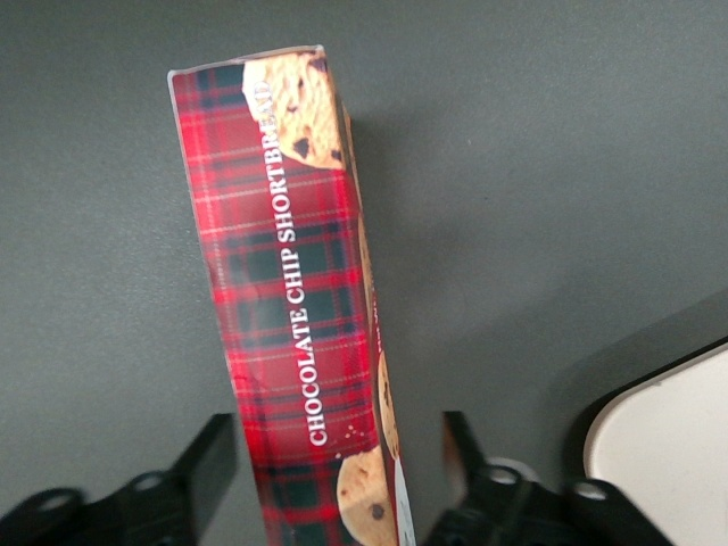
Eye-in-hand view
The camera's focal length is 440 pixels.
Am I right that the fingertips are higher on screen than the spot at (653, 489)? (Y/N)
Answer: Y
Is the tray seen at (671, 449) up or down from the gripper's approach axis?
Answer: down
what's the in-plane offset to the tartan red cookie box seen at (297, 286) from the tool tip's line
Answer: 0.2 inches left, 2.3 inches up
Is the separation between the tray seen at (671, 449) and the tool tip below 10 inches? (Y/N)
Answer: Y
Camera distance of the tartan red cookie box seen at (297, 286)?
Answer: 4.4 inches
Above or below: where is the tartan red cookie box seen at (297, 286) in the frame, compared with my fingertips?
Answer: above
